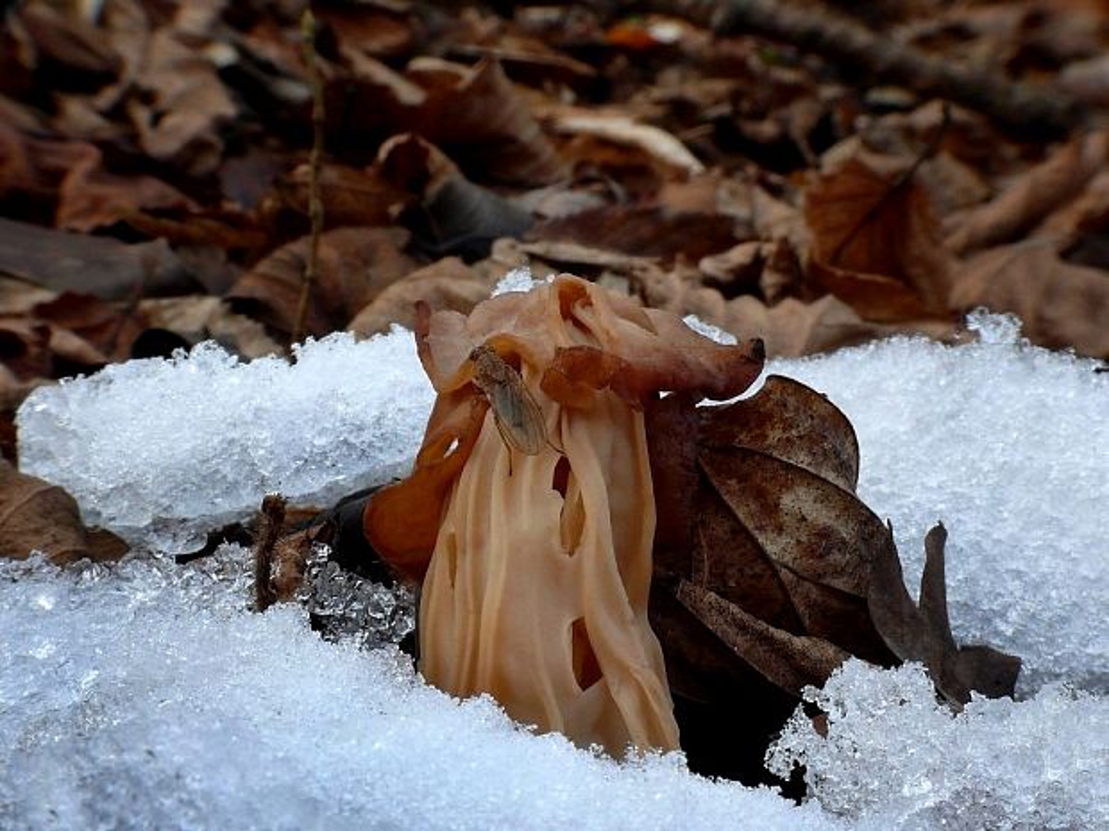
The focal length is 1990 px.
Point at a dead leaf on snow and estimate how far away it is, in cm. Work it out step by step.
Pixel: (934, 628)
Edge pixels: (880, 553), (991, 696)
Apparent span = sqrt((991 - 880)^2 + (696 - 553)^2) = 181 px
Actual span ≈ 1.5 cm
Distance = focal length * actual span / apparent span = 1990 * 1.5 / 181 = 16.5 cm
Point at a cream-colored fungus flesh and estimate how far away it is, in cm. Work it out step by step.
Pixel: (548, 512)
Edge pixels: (533, 722), (566, 276)
Apparent span = sqrt((566 - 533)^2 + (722 - 276)^2) = 447 px
Actual span ≈ 3.5 cm
Distance = focal length * actual span / apparent span = 1990 * 3.5 / 447 = 15.6 cm
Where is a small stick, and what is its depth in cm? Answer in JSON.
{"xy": [267, 551], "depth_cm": 16.2}
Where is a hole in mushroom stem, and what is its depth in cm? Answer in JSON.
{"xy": [584, 656], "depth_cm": 15.8}
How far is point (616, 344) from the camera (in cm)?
15.5
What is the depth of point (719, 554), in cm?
17.1
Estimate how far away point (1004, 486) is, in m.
0.191
